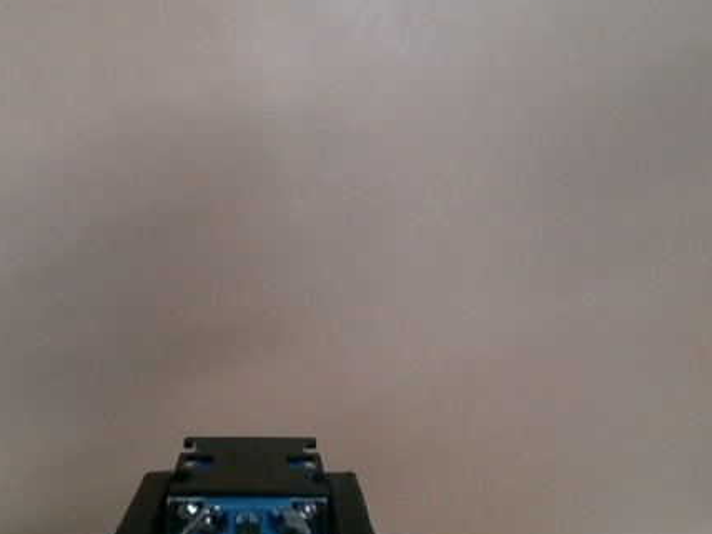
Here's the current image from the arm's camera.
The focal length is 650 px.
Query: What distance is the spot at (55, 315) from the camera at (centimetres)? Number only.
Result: 37.3
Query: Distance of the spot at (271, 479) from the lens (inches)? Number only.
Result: 5.5
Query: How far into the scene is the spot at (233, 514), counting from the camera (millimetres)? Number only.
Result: 132
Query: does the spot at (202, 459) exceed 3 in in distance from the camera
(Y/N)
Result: Y
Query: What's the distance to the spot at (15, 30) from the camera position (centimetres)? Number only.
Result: 32.9
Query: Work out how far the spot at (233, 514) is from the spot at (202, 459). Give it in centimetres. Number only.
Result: 2.0
